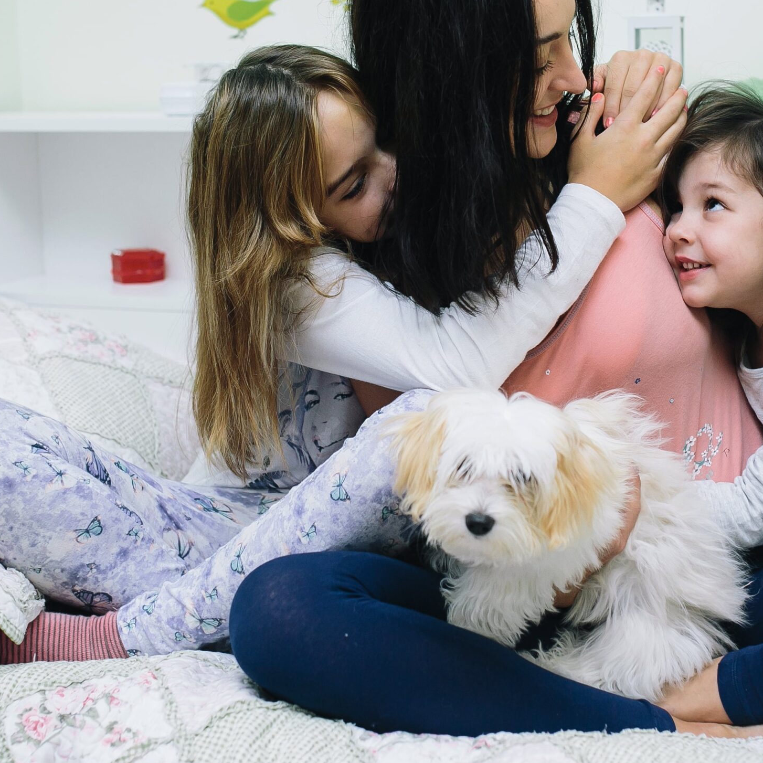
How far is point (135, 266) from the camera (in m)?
1.99
